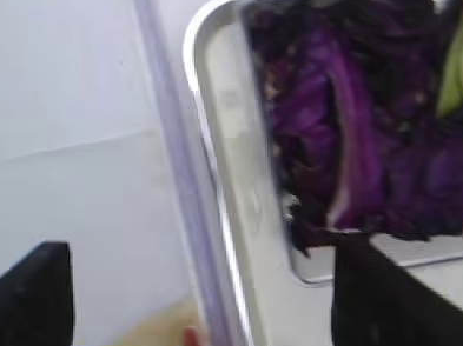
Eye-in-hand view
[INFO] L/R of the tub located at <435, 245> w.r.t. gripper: Right.
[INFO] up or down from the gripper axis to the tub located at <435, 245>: Down.
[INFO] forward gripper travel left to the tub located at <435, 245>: 16.3 centimeters.
